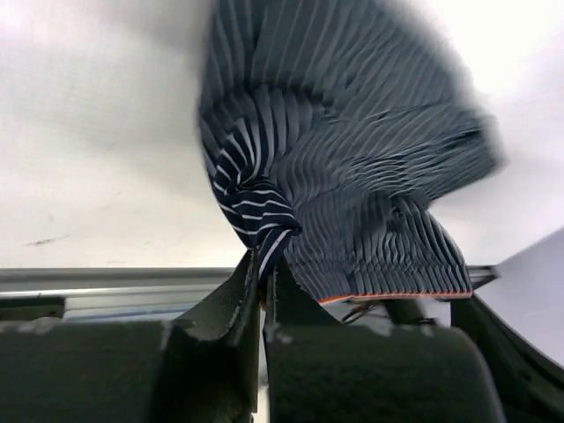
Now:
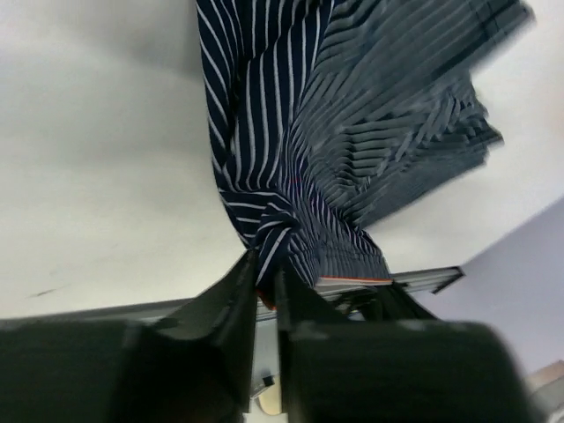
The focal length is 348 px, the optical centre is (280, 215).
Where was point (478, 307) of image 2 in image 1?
[512, 313]
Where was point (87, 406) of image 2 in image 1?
on the gripper
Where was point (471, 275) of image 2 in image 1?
[506, 277]
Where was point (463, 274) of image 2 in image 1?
[496, 276]
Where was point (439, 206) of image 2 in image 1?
[481, 188]
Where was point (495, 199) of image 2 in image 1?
[546, 187]
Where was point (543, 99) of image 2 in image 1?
out of view
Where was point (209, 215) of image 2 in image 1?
hidden
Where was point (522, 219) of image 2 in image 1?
out of view
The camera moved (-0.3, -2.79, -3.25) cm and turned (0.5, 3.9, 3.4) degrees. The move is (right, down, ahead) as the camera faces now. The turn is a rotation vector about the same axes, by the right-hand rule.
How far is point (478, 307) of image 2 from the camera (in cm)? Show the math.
In image 1: (512, 313)
Lens distortion: small
Without the rotation = (512, 313) rotated by (-0.5, -3.9, -3.4) degrees = (485, 299)
Disparity in y = 299 - 307 = -8 px, too small to triangulate
Depth by eye ≈ 79.9 cm
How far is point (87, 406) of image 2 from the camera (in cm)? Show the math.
In image 1: it moves with the camera, so can't triangulate
Depth by eye ≈ 3.0 cm
